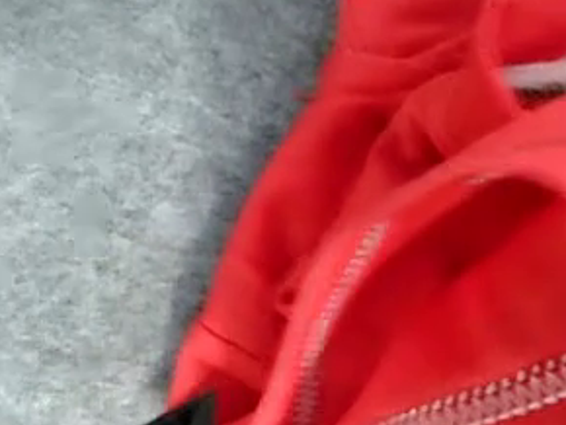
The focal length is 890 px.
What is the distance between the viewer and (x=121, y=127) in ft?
0.554

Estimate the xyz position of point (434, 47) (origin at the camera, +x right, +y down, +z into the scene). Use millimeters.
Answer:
(26, -28, 157)

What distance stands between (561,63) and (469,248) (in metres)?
0.033

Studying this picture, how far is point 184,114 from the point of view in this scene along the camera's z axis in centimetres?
16.8

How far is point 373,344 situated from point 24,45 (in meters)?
0.084

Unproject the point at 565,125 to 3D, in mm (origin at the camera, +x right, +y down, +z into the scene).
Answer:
(36, -11, 118)

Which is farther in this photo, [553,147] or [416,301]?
[416,301]

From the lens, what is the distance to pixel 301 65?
167 millimetres

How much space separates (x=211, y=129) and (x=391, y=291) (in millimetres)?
46

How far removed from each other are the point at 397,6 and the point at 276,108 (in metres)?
0.028

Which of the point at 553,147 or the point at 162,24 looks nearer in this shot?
the point at 553,147

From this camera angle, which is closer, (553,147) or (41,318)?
(553,147)

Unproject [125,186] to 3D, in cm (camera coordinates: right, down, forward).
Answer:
(-3.1, -0.5, 17.2)

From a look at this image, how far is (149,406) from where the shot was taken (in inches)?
7.36

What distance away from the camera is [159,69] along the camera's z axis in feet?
0.544

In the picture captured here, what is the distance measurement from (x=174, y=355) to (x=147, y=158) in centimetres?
4.2

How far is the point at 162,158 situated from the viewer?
0.171 m

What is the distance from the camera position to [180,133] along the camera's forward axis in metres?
0.169

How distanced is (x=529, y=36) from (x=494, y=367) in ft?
0.167

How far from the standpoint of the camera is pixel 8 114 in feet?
0.549

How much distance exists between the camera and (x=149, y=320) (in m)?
0.181
